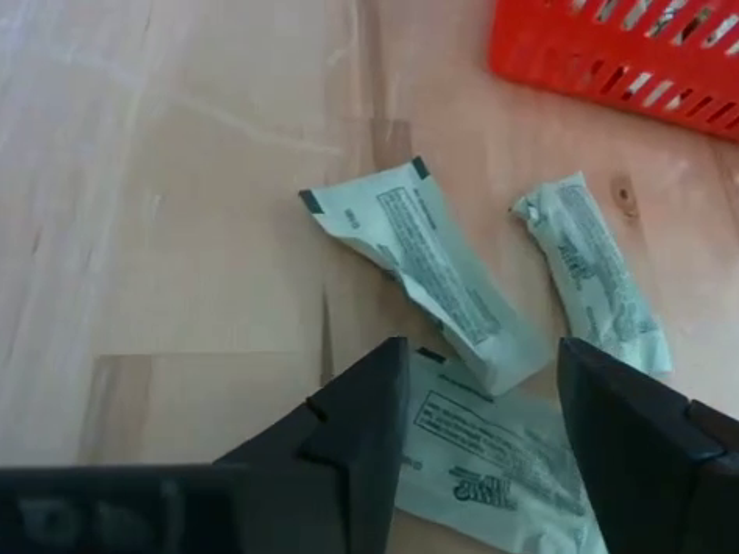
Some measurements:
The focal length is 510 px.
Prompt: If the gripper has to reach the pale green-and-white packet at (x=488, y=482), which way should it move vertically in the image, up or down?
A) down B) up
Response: A) down

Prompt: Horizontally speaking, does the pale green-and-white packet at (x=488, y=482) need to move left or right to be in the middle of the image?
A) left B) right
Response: A) left

